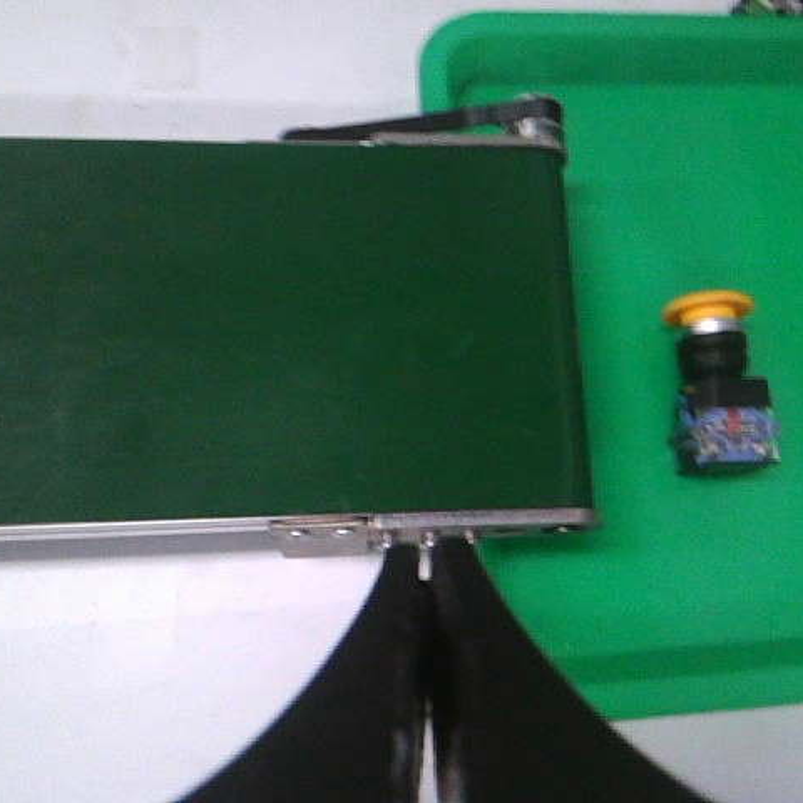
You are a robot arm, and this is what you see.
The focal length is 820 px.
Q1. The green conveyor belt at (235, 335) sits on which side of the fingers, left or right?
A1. left

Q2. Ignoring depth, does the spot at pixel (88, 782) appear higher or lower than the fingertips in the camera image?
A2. The spot at pixel (88, 782) is lower in the camera image.

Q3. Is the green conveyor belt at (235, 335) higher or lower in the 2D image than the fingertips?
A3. In the 2D image, the green conveyor belt at (235, 335) appears higher than the fingertips.

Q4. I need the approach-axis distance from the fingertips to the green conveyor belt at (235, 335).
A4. 18.2 cm more.

